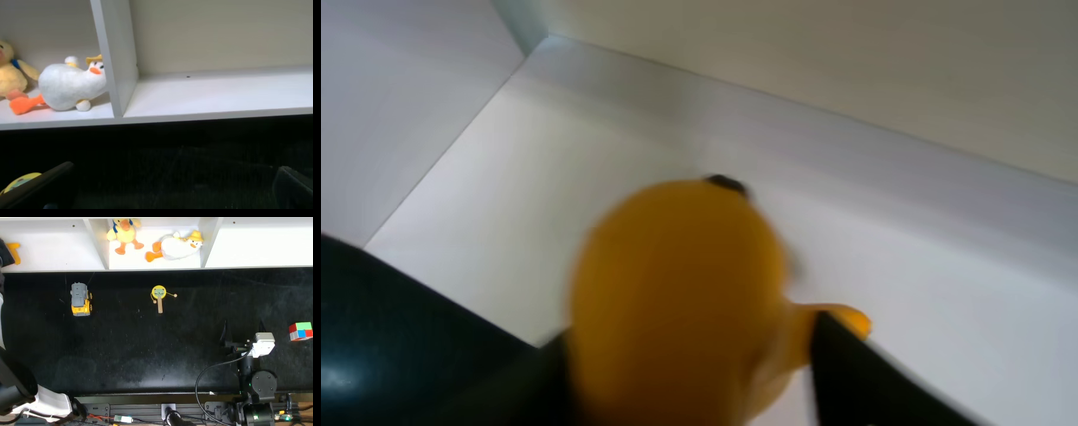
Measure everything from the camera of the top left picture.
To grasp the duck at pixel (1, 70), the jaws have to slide left.
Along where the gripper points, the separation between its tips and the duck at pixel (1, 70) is 28.5 centimetres.
